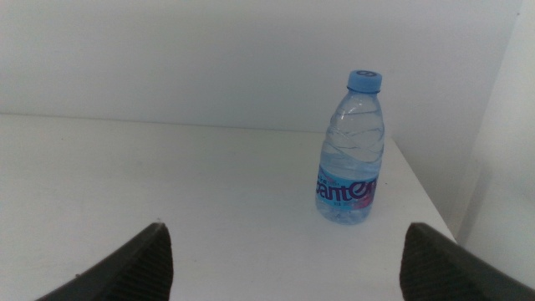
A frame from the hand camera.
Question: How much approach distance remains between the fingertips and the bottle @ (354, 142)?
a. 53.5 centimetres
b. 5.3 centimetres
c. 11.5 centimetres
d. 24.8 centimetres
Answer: d. 24.8 centimetres

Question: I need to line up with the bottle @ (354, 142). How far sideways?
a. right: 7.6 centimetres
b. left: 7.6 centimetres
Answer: a. right: 7.6 centimetres

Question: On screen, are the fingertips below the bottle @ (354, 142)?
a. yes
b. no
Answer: a. yes

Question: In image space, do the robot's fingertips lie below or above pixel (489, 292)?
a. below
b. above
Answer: b. above

